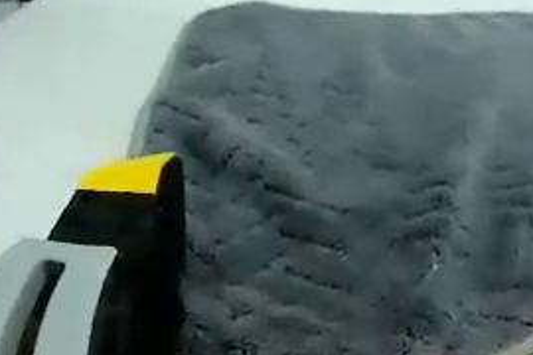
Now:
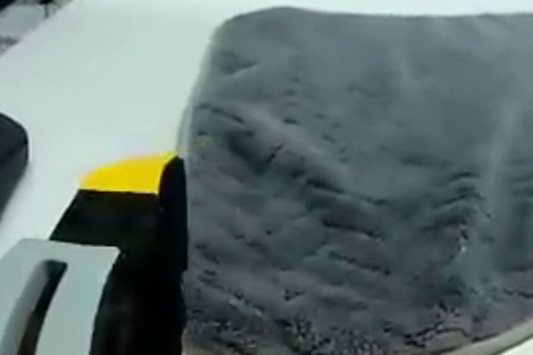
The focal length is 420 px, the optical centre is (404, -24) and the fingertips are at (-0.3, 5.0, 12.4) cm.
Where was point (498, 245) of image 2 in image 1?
[475, 261]
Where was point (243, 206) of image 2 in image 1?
[195, 211]
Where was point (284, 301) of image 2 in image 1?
[230, 321]
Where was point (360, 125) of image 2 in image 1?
[330, 124]
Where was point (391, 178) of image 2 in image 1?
[360, 183]
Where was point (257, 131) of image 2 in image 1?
[214, 130]
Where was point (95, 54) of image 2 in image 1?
[60, 46]
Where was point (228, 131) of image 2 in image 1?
[185, 129]
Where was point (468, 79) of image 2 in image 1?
[446, 78]
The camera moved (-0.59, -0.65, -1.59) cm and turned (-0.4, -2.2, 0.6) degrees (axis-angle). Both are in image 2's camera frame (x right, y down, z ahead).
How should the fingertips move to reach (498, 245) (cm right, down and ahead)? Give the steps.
In image 1: (475, 261)
Lens distortion: large, but it mostly cancels out here
Corrected for the turn = (475, 261) rotated by (0.4, 2.2, -0.6) degrees = (494, 258)
Shift in y = 258 - 245 = 13 px
Pixels from centre = 258 - (-24) = 282 px
Depth = (focal length * move down - pixels from centre * move ahead) / shift = (420 * (-0.65) - 282 * (-1.59)) / 13 = (-273 - (-448.38)) / 13 = 175.38 / 13 = 13.5 cm
Right of the camera ~ 3.7 cm
Down from the camera ~ 10.4 cm
Offset = (right, down, depth) - fingertips = (3.7, 10.4, 13.5) - (-0.3, 5.0, 12.4) = (4.0, 5.4, 1.1) cm
Between the fingers? no
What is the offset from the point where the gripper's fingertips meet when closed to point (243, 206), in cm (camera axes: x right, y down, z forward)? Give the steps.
In image 1: (195, 211)
Lens distortion: too large to triangulate
Depth ~ 13.3 cm
Right of the camera ~ -6.1 cm
Down from the camera ~ 8.7 cm
Offset = (right, down, depth) - fingertips = (-6.1, 8.7, 13.3) - (-0.3, 5.0, 12.4) = (-5.8, 3.7, 0.9) cm
Between the fingers? no
